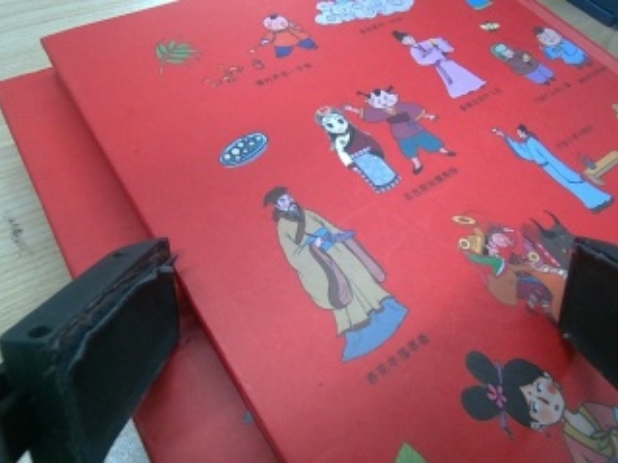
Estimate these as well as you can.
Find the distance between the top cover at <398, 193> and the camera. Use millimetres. 102 mm
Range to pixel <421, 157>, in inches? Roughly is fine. 4 in
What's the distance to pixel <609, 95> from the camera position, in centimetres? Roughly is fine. 13 cm
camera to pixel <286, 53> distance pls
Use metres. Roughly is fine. 0.13 m
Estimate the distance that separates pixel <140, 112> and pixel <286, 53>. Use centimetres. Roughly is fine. 5 cm
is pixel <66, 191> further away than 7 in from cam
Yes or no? no
